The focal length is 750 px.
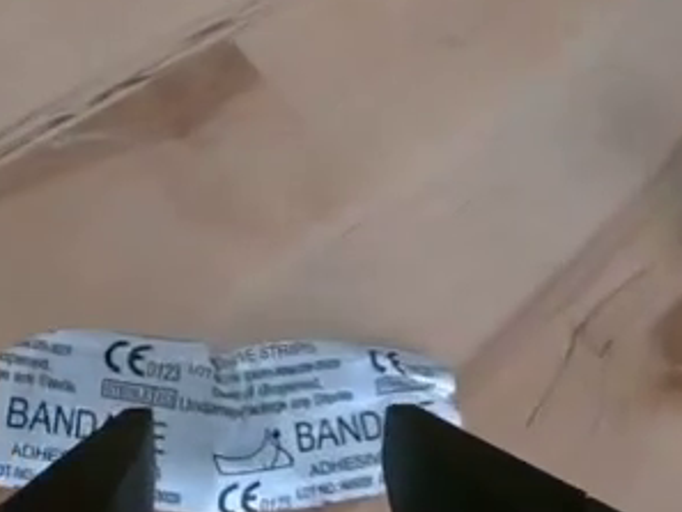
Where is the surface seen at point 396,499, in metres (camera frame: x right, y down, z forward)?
(0.007, 0.033, 0.101)

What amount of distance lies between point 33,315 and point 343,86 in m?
0.083

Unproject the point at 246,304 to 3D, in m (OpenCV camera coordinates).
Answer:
(-0.018, 0.009, 0.137)

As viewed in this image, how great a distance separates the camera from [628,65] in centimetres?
19.7

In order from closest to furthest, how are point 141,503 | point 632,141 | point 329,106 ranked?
1. point 141,503
2. point 329,106
3. point 632,141

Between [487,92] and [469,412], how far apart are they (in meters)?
0.075

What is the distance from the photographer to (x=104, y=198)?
0.135m

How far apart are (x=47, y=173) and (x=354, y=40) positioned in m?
0.076

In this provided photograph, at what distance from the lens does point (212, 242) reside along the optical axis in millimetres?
139

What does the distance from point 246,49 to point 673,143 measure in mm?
103

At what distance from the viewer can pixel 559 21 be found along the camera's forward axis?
0.195m

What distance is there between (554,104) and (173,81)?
8.8 cm

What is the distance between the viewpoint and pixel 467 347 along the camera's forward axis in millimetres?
149

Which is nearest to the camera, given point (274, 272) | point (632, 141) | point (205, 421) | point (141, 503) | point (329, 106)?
point (141, 503)

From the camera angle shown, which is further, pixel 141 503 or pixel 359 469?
pixel 359 469

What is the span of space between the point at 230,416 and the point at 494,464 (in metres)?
0.048

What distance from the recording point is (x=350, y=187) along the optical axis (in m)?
0.155

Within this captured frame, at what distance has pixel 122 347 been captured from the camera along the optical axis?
0.394 feet

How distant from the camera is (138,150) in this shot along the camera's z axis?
14.2 cm

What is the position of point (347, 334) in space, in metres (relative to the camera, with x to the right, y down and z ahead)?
(0.001, 0.015, 0.142)

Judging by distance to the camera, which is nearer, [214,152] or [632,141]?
[214,152]

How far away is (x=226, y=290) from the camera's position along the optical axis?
0.447 ft

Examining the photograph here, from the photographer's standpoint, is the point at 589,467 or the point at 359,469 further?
the point at 589,467
